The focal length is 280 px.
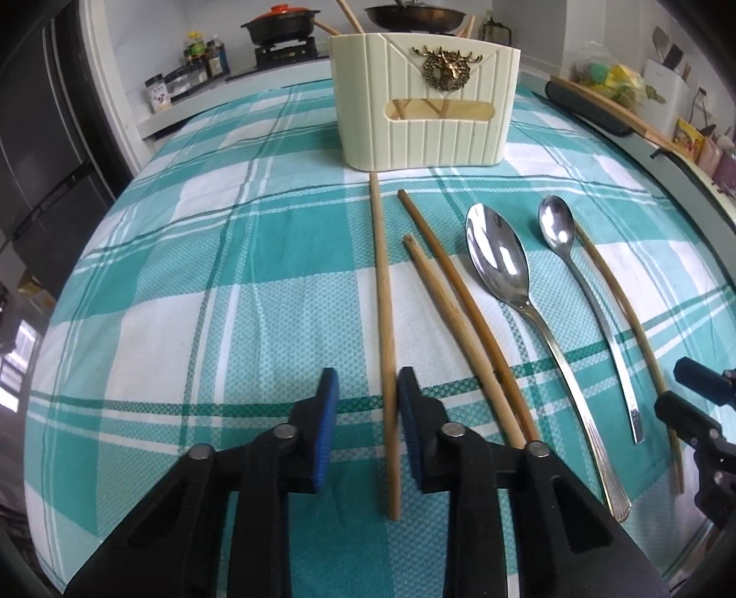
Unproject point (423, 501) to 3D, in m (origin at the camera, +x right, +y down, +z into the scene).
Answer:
(0.023, 0.079, 0.093)

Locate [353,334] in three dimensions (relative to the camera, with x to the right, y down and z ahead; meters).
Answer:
(-0.006, 0.015, 0.140)

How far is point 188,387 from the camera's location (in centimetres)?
12.6

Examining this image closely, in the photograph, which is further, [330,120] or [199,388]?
[330,120]

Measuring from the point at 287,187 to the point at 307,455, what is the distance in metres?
0.215

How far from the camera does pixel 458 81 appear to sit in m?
0.159

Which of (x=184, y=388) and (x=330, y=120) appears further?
(x=330, y=120)

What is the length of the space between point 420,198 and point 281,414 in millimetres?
173

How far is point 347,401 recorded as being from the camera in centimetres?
12.1

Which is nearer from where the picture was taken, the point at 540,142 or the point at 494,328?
the point at 494,328

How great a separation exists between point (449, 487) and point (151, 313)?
20.0cm

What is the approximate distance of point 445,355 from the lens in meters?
0.130

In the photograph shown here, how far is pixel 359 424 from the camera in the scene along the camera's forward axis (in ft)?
0.377

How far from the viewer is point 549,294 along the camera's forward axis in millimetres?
146

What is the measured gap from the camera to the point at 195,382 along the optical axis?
0.127m

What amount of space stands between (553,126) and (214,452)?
558 mm

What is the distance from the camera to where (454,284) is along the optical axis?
0.148 metres
